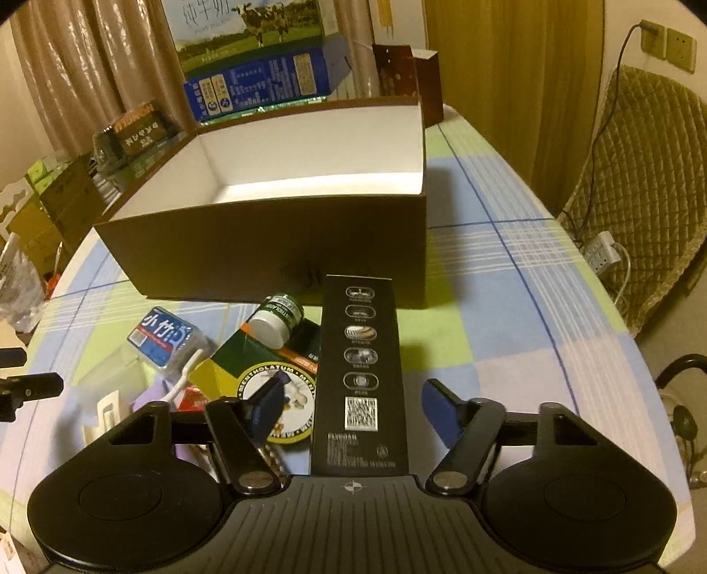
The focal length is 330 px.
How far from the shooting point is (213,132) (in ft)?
1.381

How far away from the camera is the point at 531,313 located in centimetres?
26.1

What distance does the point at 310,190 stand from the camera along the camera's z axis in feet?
1.441

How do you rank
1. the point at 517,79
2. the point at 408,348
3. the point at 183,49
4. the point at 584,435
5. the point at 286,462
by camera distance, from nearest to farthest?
the point at 584,435 → the point at 286,462 → the point at 408,348 → the point at 183,49 → the point at 517,79

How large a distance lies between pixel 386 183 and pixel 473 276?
19.2cm

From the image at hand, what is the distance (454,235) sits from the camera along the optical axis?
341 millimetres

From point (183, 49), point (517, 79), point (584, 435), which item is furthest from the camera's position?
point (517, 79)

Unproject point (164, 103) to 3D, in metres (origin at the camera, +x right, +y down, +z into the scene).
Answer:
(-0.886, -0.932, 1.160)

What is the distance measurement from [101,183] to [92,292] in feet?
3.884

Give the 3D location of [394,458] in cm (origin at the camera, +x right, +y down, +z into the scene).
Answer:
(1.9, 6.8, 12.9)

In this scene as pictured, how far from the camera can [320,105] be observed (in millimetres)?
380

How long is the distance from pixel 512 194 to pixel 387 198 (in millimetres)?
270

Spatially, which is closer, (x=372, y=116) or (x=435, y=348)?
(x=435, y=348)

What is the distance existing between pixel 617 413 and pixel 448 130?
1.763ft

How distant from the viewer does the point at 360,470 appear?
0.125m

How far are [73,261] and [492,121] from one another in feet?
3.209

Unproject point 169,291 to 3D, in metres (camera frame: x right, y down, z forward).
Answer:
(-0.207, -0.011, 0.332)

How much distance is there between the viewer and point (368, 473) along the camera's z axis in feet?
0.408

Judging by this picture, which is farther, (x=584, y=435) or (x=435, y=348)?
(x=435, y=348)

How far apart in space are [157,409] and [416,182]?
41.0cm

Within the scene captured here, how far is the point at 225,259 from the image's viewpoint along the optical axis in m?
0.276

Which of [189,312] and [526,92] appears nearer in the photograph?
[189,312]

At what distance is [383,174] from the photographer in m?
0.439
